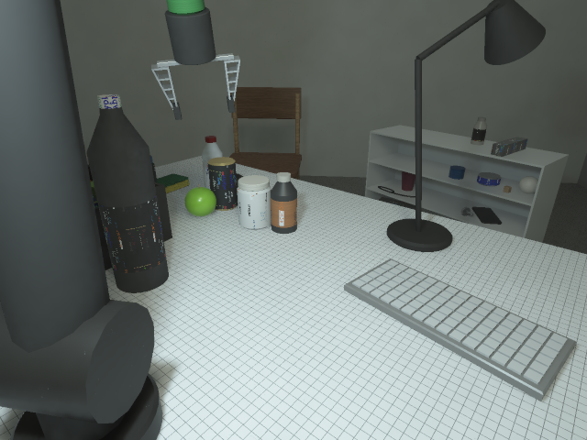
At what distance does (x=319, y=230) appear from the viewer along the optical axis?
86.3 centimetres

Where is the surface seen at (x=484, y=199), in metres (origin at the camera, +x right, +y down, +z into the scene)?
(0.851, -0.092, 1.720)

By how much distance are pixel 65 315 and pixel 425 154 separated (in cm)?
182.4

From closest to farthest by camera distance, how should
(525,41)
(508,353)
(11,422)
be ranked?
1. (11,422)
2. (508,353)
3. (525,41)

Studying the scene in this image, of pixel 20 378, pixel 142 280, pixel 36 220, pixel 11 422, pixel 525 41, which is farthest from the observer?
pixel 525 41

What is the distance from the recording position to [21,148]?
266mm

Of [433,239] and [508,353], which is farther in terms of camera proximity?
[433,239]

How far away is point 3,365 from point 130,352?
97mm

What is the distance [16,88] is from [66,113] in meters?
0.036

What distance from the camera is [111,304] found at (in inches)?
13.87

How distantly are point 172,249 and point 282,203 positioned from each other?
242 millimetres

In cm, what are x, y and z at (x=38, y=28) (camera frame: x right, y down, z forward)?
(-16.9, -12.7, 25.7)

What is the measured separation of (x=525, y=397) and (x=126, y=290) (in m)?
0.591

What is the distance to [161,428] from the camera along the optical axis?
0.418m

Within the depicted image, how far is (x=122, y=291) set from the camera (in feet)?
2.133

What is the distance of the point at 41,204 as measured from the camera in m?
0.282

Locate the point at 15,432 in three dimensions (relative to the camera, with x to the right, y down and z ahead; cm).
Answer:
(-27.1, 20.6, 37.6)

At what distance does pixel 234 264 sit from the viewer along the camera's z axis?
0.730 meters

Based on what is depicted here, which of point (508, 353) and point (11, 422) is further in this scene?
point (508, 353)

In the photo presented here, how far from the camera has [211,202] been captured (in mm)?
907

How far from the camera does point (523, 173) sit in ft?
5.148

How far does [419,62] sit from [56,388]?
2.193 ft
